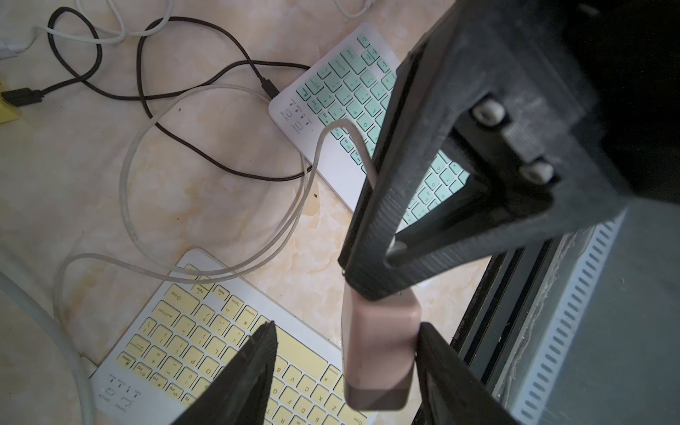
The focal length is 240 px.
- Operator check: the pink charger block at (379, 353) left or right of TCP? Reply in plain English.
- For alignment with the pink charger block at (379, 353), the direction of travel is right.
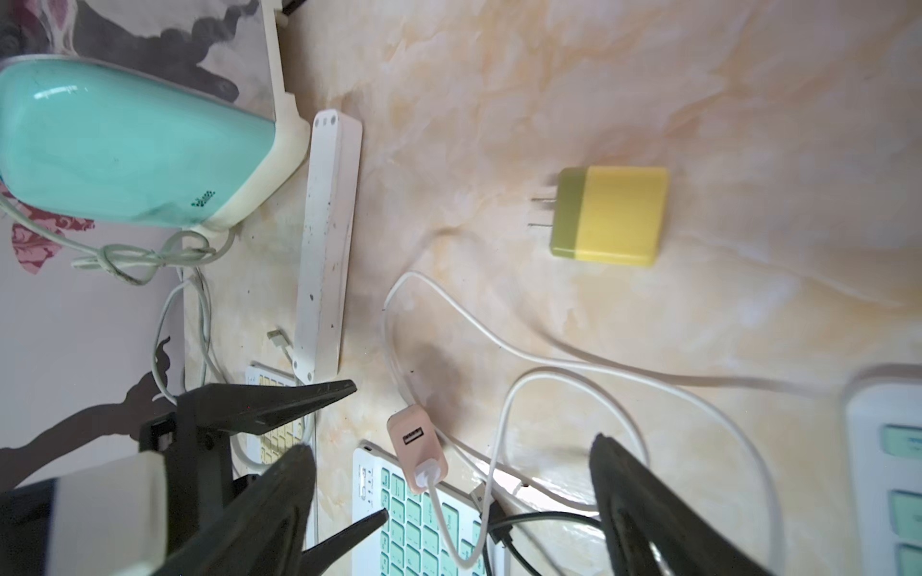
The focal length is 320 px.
- Operator check: the loose yellow charger left or right of TCP? Reply in plain English.
- For alignment with the loose yellow charger, the direction of travel is right.
